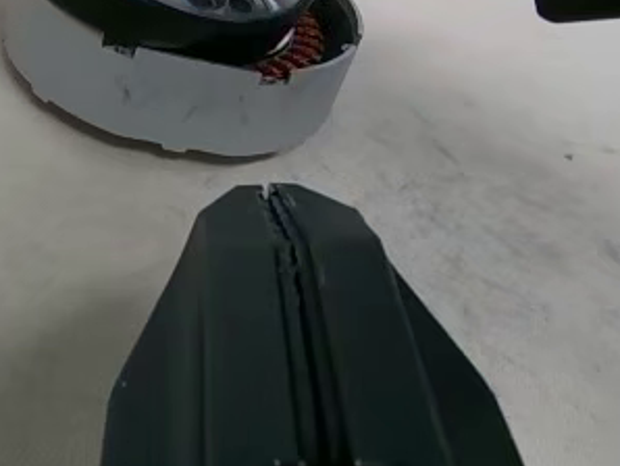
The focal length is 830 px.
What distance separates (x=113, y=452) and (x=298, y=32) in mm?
155

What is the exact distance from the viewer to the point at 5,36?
0.638 feet

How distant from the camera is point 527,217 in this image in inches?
8.88

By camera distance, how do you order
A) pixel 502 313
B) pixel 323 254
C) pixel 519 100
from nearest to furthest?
pixel 323 254, pixel 502 313, pixel 519 100

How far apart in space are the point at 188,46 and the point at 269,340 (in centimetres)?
11.7

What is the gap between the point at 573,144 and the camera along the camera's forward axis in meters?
0.263

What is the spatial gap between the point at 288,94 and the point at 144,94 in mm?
33

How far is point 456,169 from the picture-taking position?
0.233m

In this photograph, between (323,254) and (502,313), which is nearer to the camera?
(323,254)

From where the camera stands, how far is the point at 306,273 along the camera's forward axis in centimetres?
7.4

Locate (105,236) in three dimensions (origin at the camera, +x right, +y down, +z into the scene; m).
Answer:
(-0.042, 0.001, 0.167)

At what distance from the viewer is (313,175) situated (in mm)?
207

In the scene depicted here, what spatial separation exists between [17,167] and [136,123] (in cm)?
2.8

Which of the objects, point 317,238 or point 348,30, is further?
point 348,30

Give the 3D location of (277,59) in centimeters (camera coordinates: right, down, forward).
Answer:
(-0.8, -4.1, 19.1)

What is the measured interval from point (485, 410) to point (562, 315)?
13.6cm

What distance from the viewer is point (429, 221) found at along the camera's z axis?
21.0 centimetres

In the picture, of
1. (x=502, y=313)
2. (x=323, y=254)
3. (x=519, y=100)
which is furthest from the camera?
(x=519, y=100)

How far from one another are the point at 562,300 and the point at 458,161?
0.052 metres

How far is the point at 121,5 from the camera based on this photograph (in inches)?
6.42

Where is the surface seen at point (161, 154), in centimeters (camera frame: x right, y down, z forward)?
(-3.6, -1.9, 19.3)

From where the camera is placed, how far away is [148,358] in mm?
73
